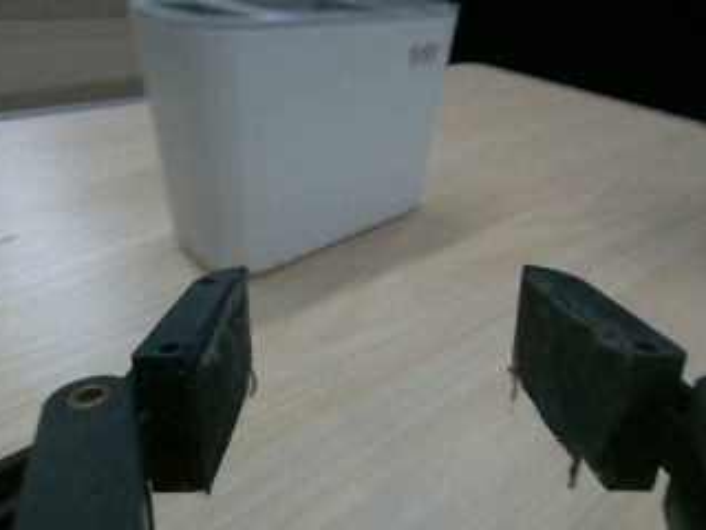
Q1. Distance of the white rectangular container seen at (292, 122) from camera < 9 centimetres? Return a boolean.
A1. false

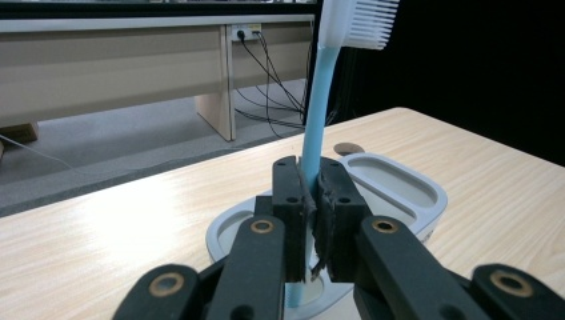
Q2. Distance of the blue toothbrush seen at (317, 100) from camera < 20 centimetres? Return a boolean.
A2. true

